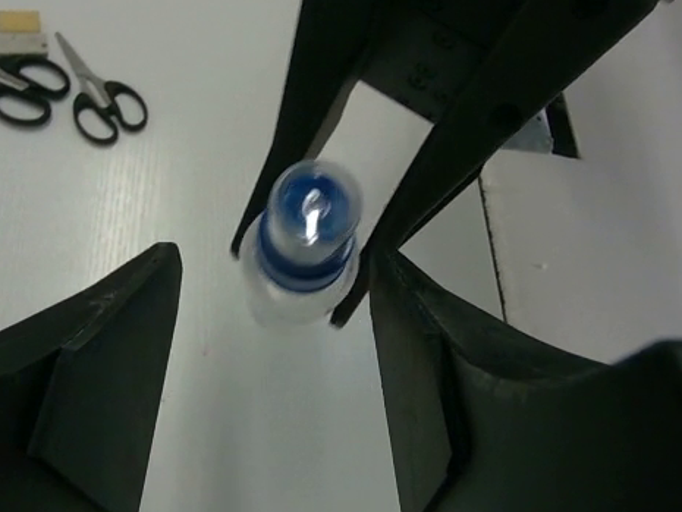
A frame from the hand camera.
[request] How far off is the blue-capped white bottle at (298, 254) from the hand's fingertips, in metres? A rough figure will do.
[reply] 0.03
